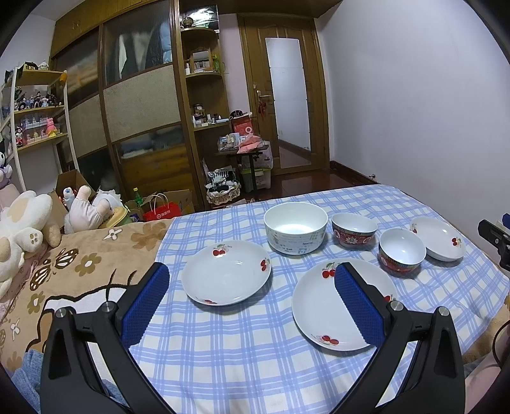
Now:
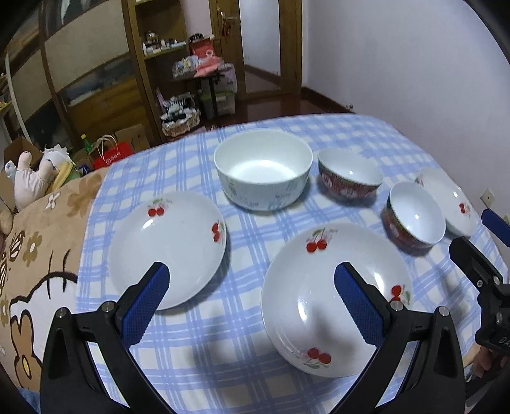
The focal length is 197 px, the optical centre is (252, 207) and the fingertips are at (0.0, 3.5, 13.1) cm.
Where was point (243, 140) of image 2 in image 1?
[282, 209]
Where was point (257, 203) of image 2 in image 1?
[291, 249]
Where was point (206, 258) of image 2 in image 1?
[255, 279]
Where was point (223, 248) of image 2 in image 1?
[268, 274]
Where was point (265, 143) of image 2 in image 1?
[296, 211]
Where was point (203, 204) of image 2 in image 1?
[255, 248]
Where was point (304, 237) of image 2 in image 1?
[320, 267]
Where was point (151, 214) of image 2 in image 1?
[215, 254]
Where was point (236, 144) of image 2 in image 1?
[278, 211]
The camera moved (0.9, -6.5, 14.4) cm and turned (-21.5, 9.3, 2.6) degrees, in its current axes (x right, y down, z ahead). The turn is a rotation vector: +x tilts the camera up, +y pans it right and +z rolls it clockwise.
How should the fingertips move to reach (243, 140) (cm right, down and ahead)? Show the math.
In image 1: (282, 209)
Lens distortion: small
With the camera's turn undone = (282, 209) rotated by (21.5, -9.3, -2.6) degrees = (249, 131)
Shift in y = 131 - 140 = -9 px, too small to triangulate
Estimated depth: about 33.3 cm
Right of the camera: about -1.5 cm
Down from the camera: about -11.7 cm
Offset = (right, down, depth) - fingertips = (-1.5, -11.7, 33.3) - (0.0, 3.5, 13.1) = (-1.5, -15.2, 20.2) cm
Between the fingers? no
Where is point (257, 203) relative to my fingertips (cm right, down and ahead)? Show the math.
In image 1: (291, 249)
Lens distortion: small
With the camera's turn undone = (291, 249) rotated by (21.5, -9.3, -2.6) degrees = (258, 173)
Shift in y = 173 - 203 = -30 px
Pixels from centre = 173 - 207 = -34 px
Depth = (focal length * move down - pixels from centre * move ahead) / shift = (197 * (-6.5) - (-34) * 14.4) / (-30) = (-1280.5 - (-489.6)) / (-30) = -790.9 / (-30) = 26.4 cm
Right of the camera = (x - centre x) * depth / focal length = (257 - 252) * 26.4 / 197 = 0.7 cm
Down from the camera = (y - centre y) * depth / focal length = (203 - 207) * 26.4 / 197 = -0.5 cm
Offset = (right, down, depth) - fingertips = (0.7, -0.5, 26.4) - (0.0, 3.5, 13.1) = (0.7, -4.0, 13.3) cm
Between the fingers? no
